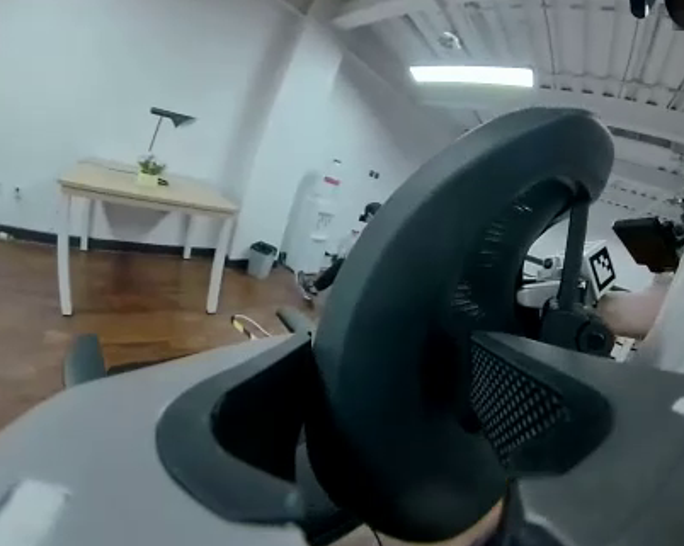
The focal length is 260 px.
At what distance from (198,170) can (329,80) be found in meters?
1.509

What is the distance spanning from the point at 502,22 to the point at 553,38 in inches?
19.16

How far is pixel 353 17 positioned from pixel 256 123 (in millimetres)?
1350

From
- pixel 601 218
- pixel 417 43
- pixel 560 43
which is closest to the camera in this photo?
pixel 560 43

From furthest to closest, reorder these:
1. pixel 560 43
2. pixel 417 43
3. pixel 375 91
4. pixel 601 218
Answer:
pixel 601 218
pixel 375 91
pixel 417 43
pixel 560 43

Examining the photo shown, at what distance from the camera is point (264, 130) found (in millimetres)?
2004

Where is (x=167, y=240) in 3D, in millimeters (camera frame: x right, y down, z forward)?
(-1557, -223, 2128)

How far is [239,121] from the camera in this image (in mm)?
2016

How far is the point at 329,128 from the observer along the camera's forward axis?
2.618 metres

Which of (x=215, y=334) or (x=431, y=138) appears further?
(x=431, y=138)

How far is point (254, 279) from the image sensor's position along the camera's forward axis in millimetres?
2388

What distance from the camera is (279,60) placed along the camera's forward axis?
6.225 feet

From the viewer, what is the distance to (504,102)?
2273mm

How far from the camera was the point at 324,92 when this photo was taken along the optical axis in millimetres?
2129

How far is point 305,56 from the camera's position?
1.830 meters

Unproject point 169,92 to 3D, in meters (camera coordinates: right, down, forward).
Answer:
(-1.433, -1.309, 1.554)

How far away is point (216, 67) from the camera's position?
5.411ft

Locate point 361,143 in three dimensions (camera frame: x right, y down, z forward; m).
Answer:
(0.217, -1.652, 3.004)

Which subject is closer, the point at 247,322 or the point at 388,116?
the point at 247,322

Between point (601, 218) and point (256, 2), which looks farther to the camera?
point (601, 218)

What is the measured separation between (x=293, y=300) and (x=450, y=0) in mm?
2663

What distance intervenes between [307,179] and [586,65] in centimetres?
317.4

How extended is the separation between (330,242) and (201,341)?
7.303 ft
